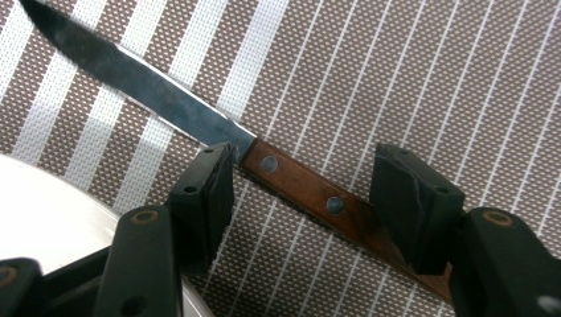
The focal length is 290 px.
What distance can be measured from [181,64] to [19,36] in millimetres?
65

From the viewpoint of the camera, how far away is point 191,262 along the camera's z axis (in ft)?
0.227

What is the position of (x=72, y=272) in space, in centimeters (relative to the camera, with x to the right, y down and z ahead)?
(-4.3, 2.4, 5.9)

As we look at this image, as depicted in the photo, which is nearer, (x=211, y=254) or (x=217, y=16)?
(x=211, y=254)

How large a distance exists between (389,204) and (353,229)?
0.018 metres

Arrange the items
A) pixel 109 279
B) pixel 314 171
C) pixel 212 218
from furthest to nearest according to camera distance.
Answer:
pixel 314 171, pixel 212 218, pixel 109 279

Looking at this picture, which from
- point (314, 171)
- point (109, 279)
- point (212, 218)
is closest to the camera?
point (109, 279)

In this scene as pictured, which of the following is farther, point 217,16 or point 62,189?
point 217,16

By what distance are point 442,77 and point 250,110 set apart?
0.079m

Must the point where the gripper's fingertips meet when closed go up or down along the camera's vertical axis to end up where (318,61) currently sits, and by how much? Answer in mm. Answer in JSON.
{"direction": "up", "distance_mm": 45}

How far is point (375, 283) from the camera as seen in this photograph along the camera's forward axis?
0.113m

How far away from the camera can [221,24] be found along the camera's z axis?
0.376 ft

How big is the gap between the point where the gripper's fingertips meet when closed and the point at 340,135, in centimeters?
2.2

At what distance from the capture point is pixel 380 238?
9.2 centimetres

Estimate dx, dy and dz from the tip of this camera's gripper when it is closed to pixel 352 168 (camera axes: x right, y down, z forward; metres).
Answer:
(0.020, -0.003, 0.002)

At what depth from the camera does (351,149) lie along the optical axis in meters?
0.115

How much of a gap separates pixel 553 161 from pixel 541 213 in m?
0.022

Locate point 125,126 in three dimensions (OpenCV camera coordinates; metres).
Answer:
(-0.061, -0.013, 0.113)

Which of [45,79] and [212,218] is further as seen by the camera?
[45,79]

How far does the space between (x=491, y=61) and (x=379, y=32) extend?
0.048m

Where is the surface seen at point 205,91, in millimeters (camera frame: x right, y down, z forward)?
(-29, -26, 114)

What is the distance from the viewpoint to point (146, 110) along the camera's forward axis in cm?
11.3

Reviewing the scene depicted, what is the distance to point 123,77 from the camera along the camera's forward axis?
0.369ft

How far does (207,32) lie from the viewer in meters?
0.115

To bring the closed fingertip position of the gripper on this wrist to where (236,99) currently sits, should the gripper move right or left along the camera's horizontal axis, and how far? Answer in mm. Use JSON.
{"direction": "left", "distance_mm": 26}

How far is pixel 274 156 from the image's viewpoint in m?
0.105

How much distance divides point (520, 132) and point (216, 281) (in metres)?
0.136
